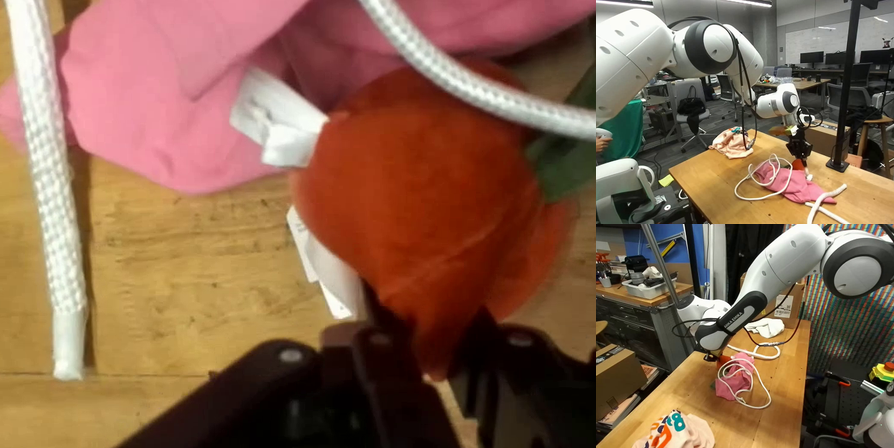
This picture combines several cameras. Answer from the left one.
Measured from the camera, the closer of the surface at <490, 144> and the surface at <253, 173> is the surface at <490, 144>.
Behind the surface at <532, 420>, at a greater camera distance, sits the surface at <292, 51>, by 3.3 inches.
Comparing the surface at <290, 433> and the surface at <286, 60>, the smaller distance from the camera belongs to the surface at <290, 433>.
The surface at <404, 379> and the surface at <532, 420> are 0.8 inches apart.
